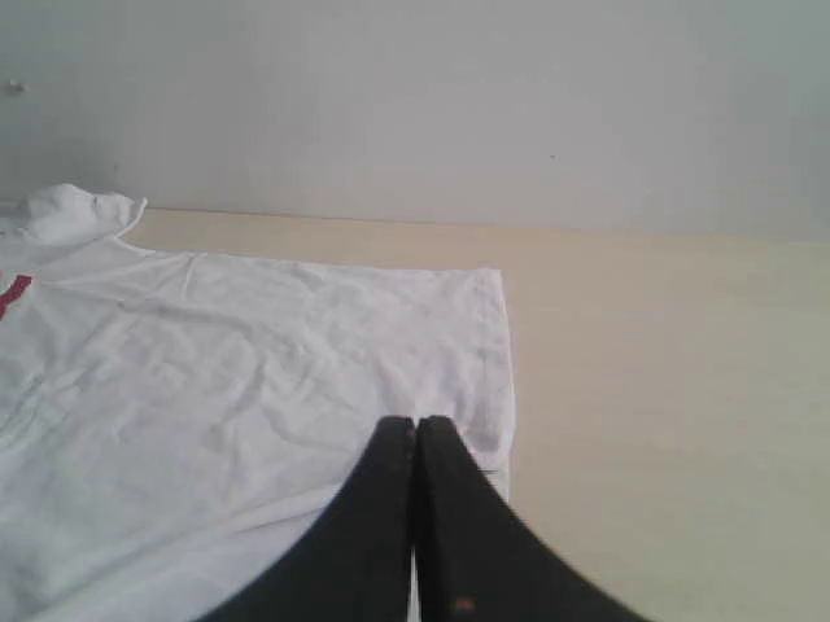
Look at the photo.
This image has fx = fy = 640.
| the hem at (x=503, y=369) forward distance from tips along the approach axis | 31.2 centimetres |
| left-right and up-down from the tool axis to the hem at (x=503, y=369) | right 7.0 centimetres, down 14.8 centimetres |
